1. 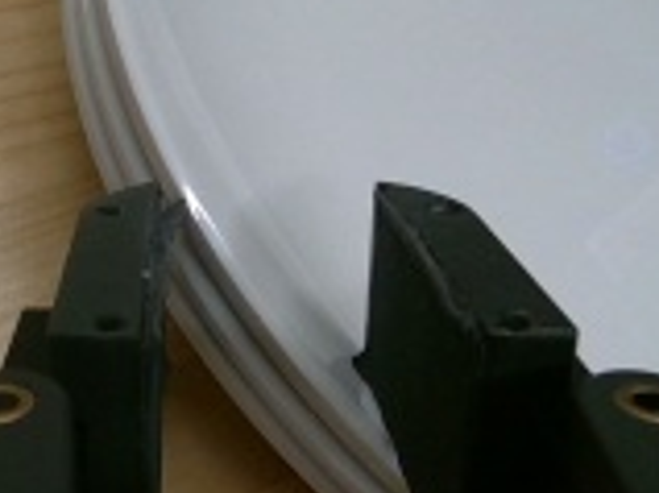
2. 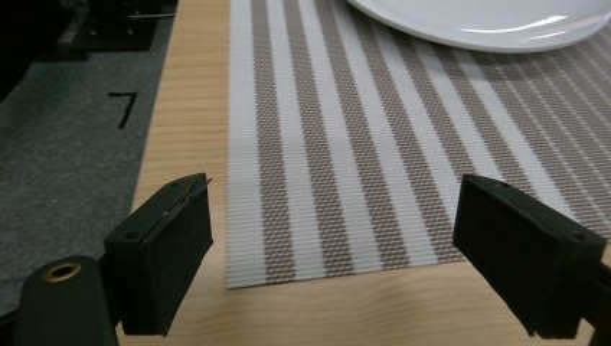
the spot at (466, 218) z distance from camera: 8.7 cm
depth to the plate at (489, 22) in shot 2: 21.3 cm
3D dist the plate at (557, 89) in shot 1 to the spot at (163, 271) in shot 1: 11.5 cm
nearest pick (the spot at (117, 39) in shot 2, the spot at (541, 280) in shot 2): the spot at (541, 280) in shot 2
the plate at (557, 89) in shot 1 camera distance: 18.2 cm
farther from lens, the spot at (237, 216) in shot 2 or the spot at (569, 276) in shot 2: the spot at (237, 216) in shot 2
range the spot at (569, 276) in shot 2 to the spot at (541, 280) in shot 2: 0.5 cm
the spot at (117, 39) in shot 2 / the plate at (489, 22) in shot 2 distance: 140.7 cm
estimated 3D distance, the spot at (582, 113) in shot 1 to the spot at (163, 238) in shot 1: 11.5 cm
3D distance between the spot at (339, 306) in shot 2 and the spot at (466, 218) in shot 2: 5.7 cm
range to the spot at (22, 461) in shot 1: 6.1 cm
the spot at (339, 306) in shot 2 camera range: 11.7 cm
